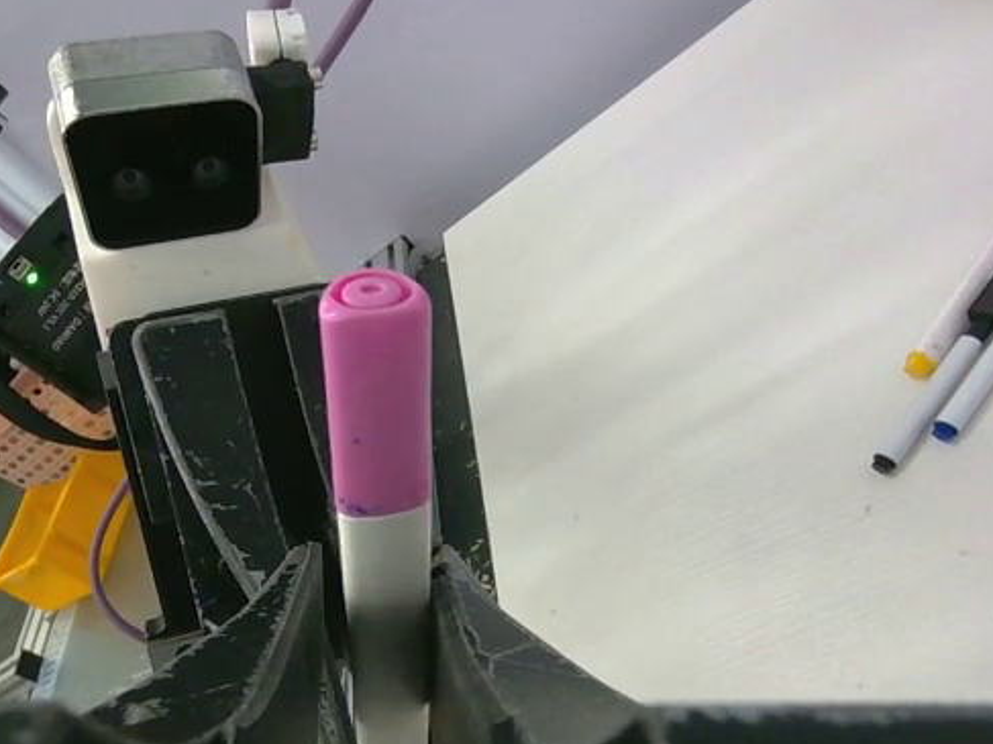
What's the pink cap at 376,321's width?
Answer: about 0.014 m
Which sits closer to the camera, the small yellow cap at 920,365 or the pink cap at 376,321, in this frame?
Answer: the pink cap
Length of the pink cap at 376,321 (longest side)?
Answer: about 0.034 m
